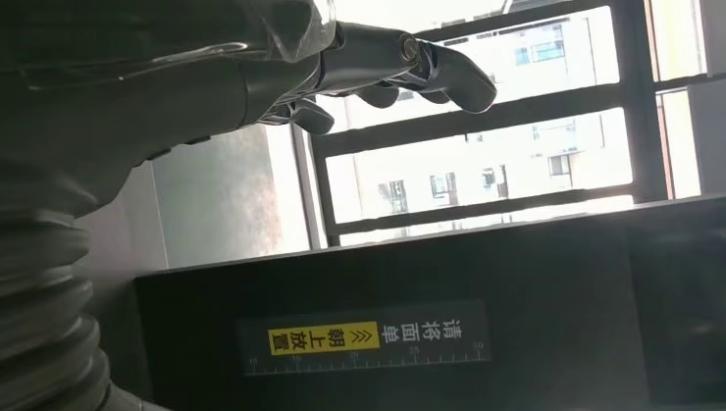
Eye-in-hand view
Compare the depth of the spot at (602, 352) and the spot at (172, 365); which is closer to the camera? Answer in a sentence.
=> Out of the spot at (602, 352) and the spot at (172, 365), closest to the camera is the spot at (602, 352).
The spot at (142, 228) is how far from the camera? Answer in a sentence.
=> The distance between the lens and the spot at (142, 228) is 12.0 inches.
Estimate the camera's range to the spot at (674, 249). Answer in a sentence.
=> Seen from the camera, the spot at (674, 249) lies at a depth of 7.5 inches.
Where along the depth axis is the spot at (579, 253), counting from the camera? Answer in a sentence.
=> The z-distance from the camera to the spot at (579, 253) is 7.9 inches.
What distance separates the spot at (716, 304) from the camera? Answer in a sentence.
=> In camera coordinates, the spot at (716, 304) has a depth of 7.4 inches.
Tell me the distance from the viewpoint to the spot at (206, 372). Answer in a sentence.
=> From the viewpoint of this photo, the spot at (206, 372) is 10.5 inches away.
